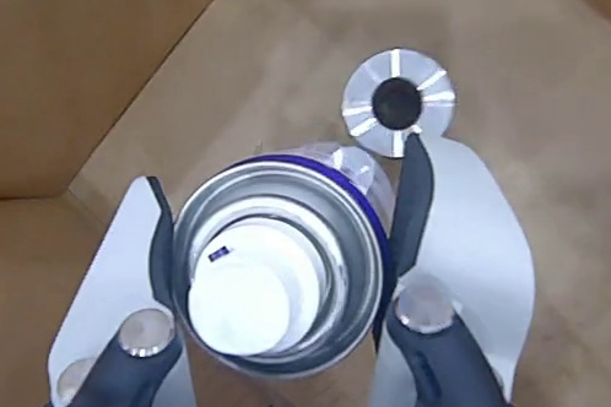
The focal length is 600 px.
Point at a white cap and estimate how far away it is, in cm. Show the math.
Location: (258, 275)
Endpoints: (248, 355), (264, 219)
Apparent size = √((264 - 248)² + (355 - 219)²) = 137 px
Real size ≈ 2.2 cm
Distance = focal length × real size / apparent size = 600 × 2.2 / 137 = 9.6 cm
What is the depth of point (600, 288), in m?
0.245
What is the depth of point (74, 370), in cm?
8.7
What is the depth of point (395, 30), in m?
0.259
